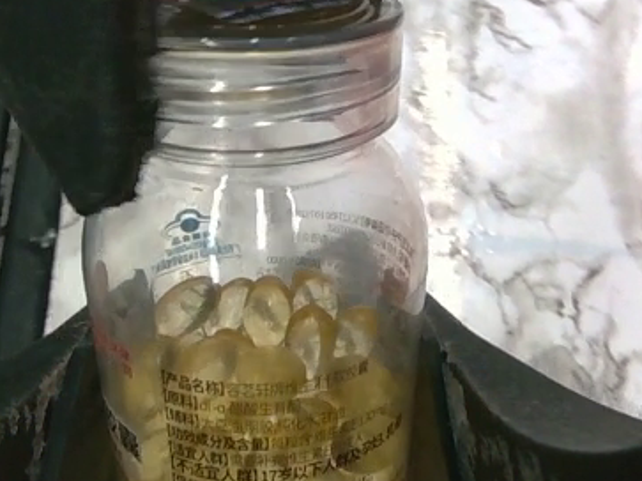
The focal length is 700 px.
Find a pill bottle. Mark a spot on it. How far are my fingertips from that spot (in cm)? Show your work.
Where the fingertips would meet: at (268, 295), depth ≈ 14.9 cm
Pill bottle: at (259, 280), depth ≈ 8.9 cm
Forward = object depth - fingertip depth = 8.9 - 14.9 = -6.0 cm
Right of the fingertips ≈ 0.1 cm
Down from the fingertips ≈ -1.0 cm
Distance = √(forward² + right² + down²) = √((-6.0)² + 0.1² + (-1.0)²) = 6.1 cm
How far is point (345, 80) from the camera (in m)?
0.085
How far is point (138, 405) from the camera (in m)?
0.095
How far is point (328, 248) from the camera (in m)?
0.091
